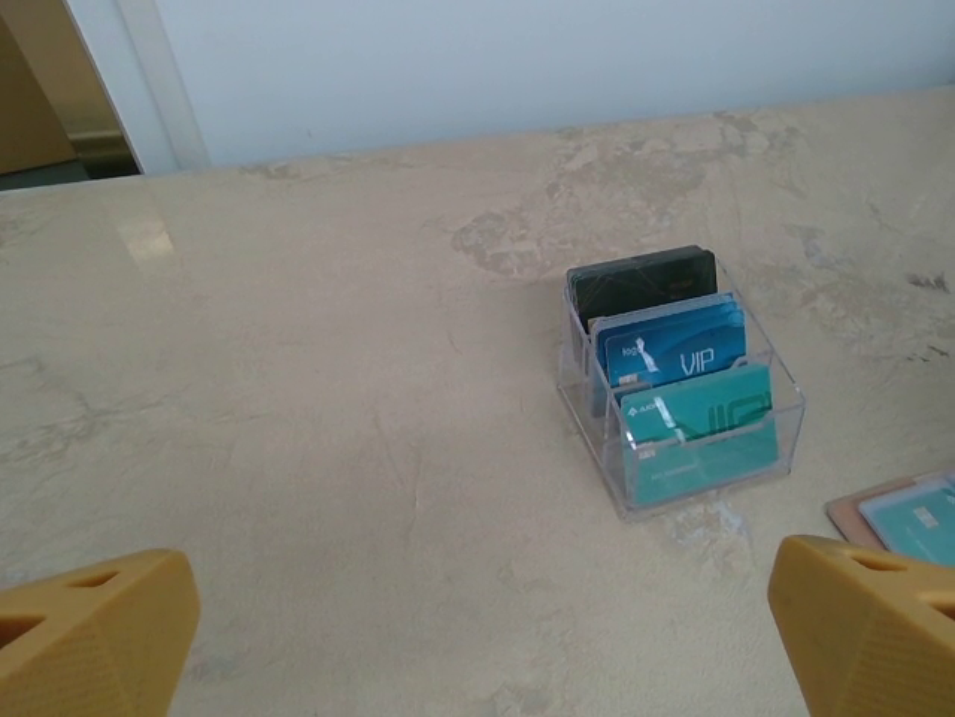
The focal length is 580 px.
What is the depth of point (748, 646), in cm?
26.9
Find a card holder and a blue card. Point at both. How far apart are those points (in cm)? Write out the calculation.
Card holder: pixel (731, 444), depth ≈ 30.5 cm
Blue card: pixel (654, 354), depth ≈ 31.3 cm
Difference in the image plane ≈ 6.1 cm
Depth difference = 31.3 − 30.5 = 0.8 cm
Straight-line distance = √(difference in the image plane² + depth difference²) = √(6.1² + 0.8²) = 6.2 cm
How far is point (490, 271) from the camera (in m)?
0.43
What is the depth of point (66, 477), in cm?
31.3
